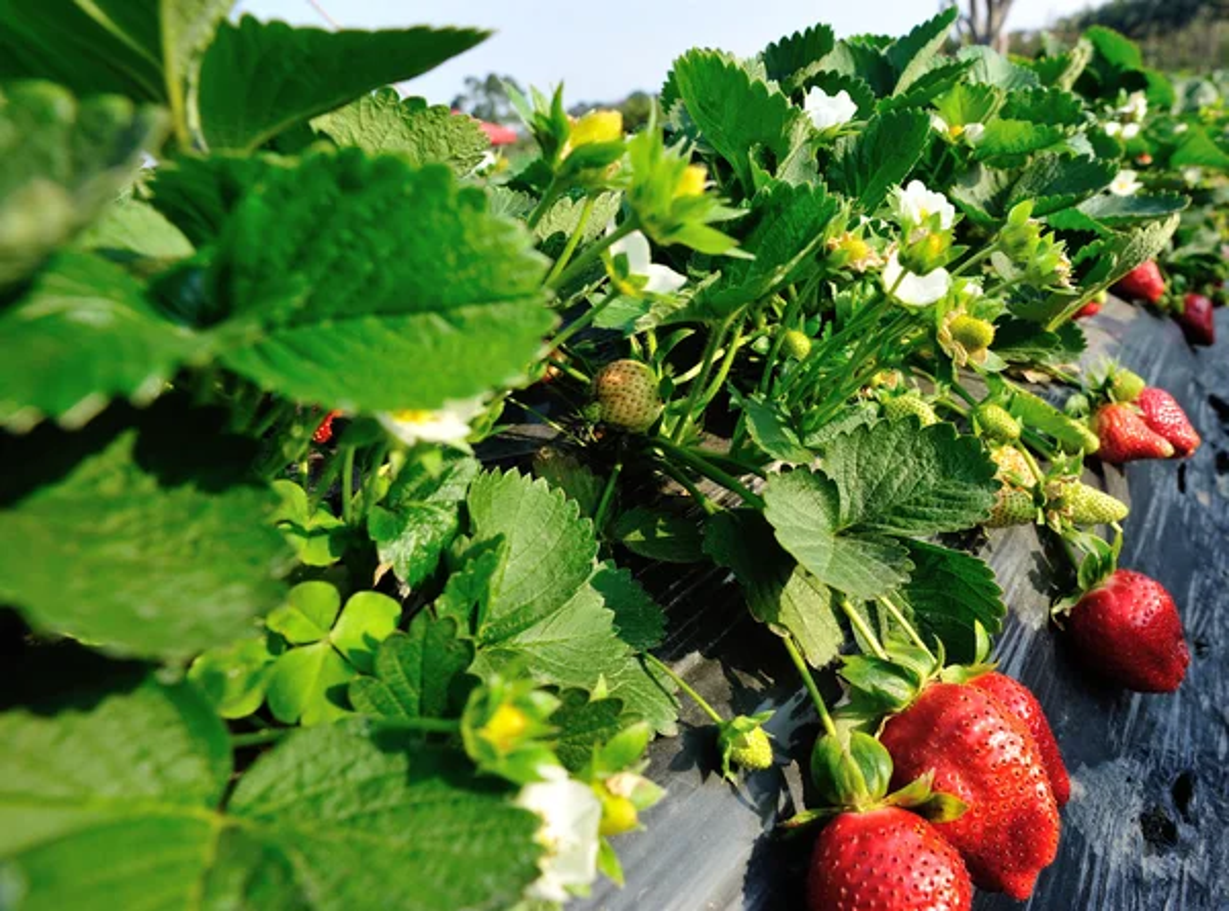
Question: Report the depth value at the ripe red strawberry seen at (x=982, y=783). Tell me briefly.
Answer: I'd estimate 25.3 cm.

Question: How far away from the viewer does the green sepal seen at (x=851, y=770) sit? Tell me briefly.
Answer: Close to 23.8 cm.

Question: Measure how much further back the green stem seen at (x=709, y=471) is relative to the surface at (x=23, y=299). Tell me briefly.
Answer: The green stem seen at (x=709, y=471) is farther by 14.3 cm.

